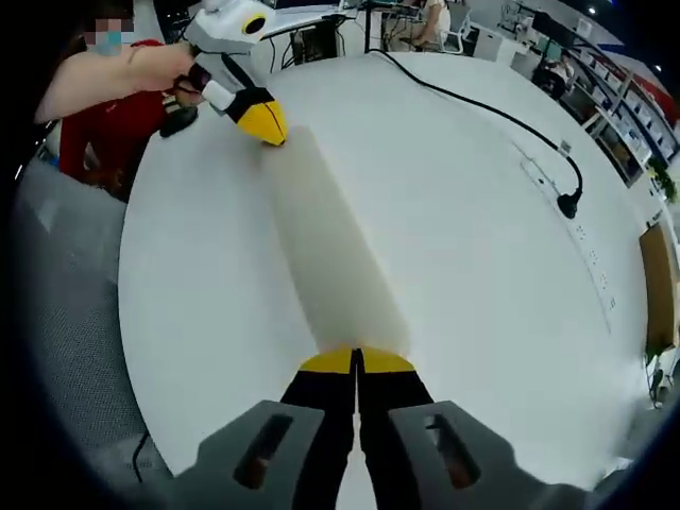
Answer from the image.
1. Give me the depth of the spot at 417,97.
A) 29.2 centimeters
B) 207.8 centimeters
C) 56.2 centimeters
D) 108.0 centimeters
A
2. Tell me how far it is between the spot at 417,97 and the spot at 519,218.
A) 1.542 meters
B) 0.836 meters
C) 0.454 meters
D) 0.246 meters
D
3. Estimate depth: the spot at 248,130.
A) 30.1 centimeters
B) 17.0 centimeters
B
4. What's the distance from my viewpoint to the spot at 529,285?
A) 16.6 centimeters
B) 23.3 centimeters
A
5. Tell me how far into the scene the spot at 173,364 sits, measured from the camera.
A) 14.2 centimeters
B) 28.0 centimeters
A
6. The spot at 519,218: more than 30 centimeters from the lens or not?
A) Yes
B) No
B
